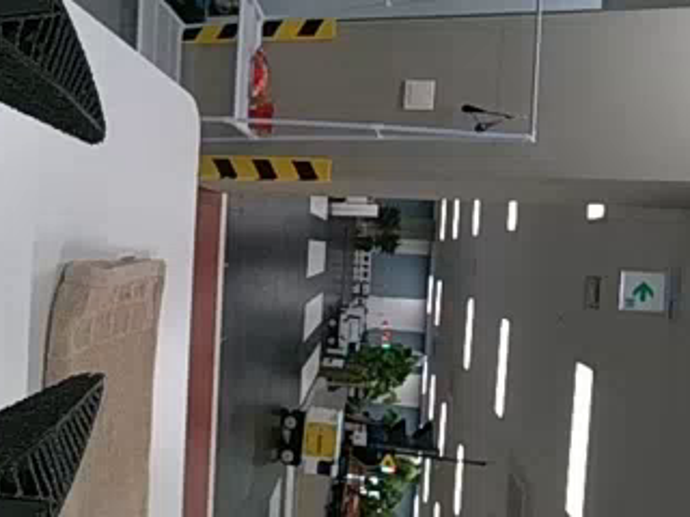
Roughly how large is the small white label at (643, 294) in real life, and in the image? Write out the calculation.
True size ≈ 22.1 cm
Edges: (643, 272), (643, 311)
Size in the image = 311 − 272 = 39 px
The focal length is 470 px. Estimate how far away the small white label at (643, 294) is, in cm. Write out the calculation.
Depth = focal length × true size / size in the image = 470 × 22.1 / 39 = 266.3 cm
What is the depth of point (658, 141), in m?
1.783
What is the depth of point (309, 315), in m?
7.098
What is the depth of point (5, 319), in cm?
31.2
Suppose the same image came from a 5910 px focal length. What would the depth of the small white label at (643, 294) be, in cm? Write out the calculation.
Depth = focal length × true size / size in the image = 5910 × 22.1 / 39 = 3349.0 cm
